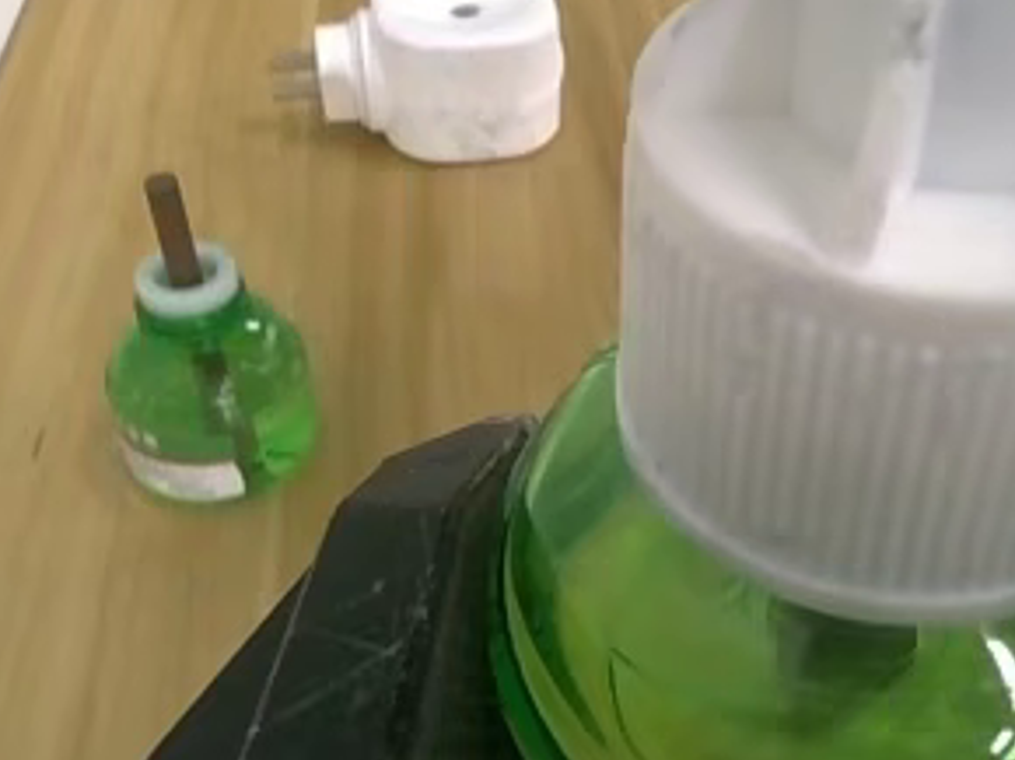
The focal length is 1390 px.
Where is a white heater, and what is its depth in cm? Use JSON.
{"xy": [446, 64], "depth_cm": 37.9}
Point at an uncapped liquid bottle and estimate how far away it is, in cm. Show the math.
Pixel: (208, 394)
Edge pixels: (120, 337), (299, 337)
Apparent size = 299 - 120 = 179 px
Actual size ~ 3.5 cm
Distance from the camera = focal length * actual size / apparent size = 1390 * 3.5 / 179 = 27.2 cm
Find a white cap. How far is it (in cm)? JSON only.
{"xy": [953, 92], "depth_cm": 5.7}
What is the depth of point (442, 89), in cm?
38.4
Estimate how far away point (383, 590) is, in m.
0.069
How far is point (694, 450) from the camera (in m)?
0.063
